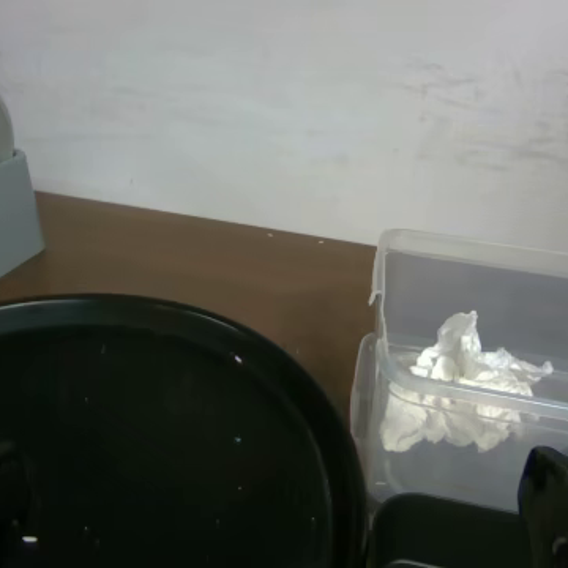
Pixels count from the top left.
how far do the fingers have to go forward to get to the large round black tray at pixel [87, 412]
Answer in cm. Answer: 19.9 cm
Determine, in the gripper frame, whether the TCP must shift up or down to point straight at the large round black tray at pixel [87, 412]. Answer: down
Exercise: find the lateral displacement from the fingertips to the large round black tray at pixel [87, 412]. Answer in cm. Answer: left 12.3 cm
